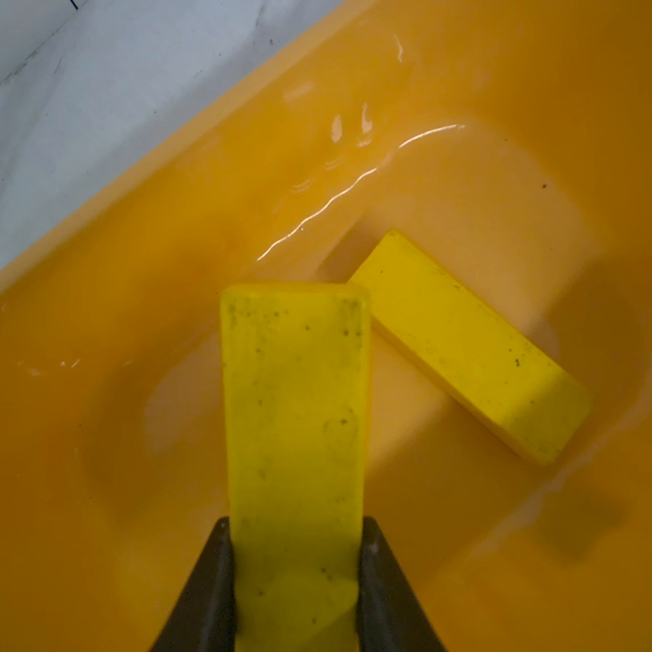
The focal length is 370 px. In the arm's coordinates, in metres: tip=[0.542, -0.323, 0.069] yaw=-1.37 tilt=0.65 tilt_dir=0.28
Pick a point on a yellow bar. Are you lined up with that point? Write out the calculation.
Yellow bar: at (285, 591)
Where the gripper would land if lowered vertically: (290, 534)
Gap right in the picture: about 0.001 m
Gap up in the picture: about -0.002 m
Picture right, in the arm's axes = (cos(yaw), sin(yaw)) = (cos(-1.37), sin(-1.37)) = (0.199, -0.980)
Picture up, in the arm's axes = (-sin(yaw), cos(yaw)) = (0.980, 0.199)
Move = gap right * picture right + gap up * picture up = 0.001 * (0.199, -0.980) + (-0.002) * (0.980, 0.199) = (-0.002, -0.001) m
New position = tip + move = (0.542, -0.323) + (-0.002, -0.001) = (0.540, -0.324) m
Distance to move = sqrt((-0.002)^2 + (-0.001)^2) = 0.002 m
Lined up (within 0.02 m)? 0.002 < 0.02, so yes
